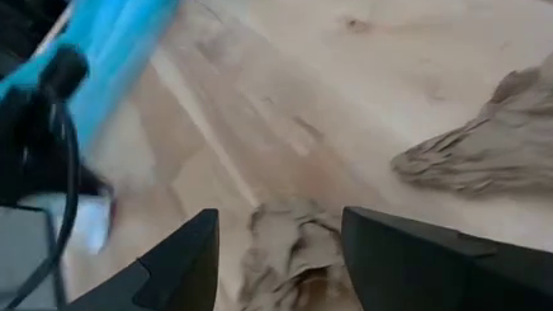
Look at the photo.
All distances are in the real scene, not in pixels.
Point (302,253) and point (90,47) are 39.7 cm apart.
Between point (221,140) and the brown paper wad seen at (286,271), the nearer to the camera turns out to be the brown paper wad seen at (286,271).
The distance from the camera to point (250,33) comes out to 33.7 cm.
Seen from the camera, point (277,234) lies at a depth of 20.4 cm.
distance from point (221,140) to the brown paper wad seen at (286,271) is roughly 13.7 cm
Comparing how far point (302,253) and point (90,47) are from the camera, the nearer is point (302,253).
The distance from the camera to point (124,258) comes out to 31.5 cm.
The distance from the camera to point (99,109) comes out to 41.7 cm.
